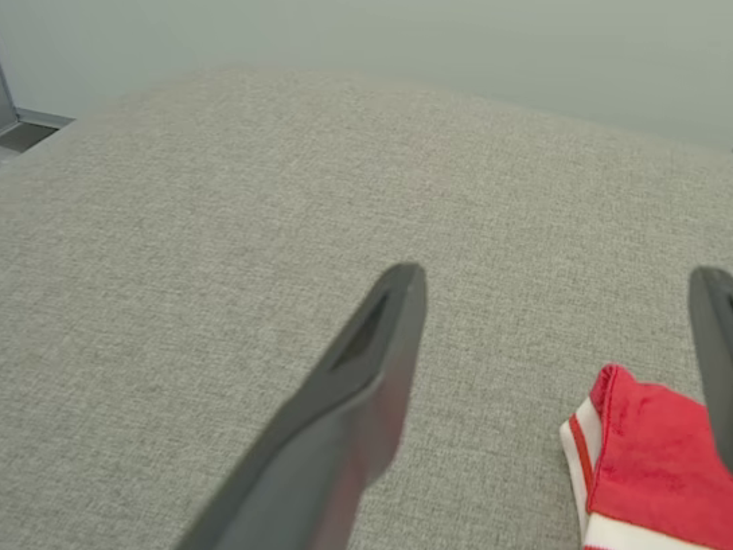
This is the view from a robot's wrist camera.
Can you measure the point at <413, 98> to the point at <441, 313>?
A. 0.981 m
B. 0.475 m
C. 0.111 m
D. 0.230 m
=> D.
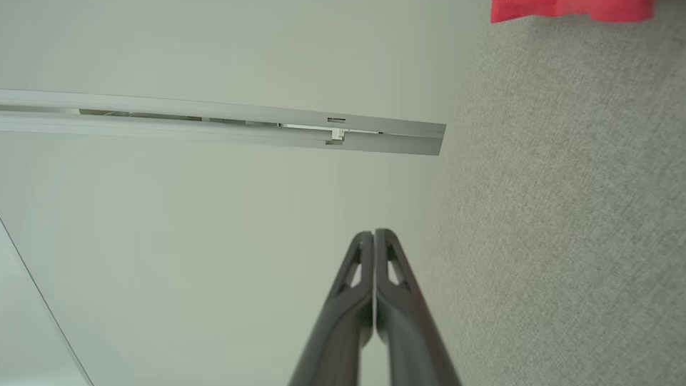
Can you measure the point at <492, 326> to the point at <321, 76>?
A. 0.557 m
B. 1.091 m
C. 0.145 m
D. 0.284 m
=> A.
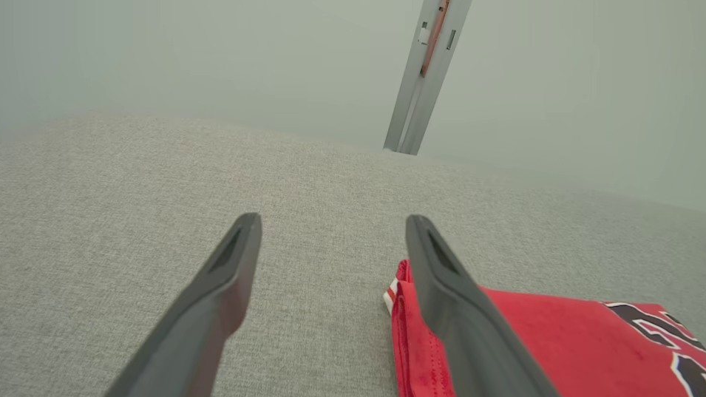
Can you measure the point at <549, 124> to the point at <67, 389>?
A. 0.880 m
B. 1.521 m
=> A.
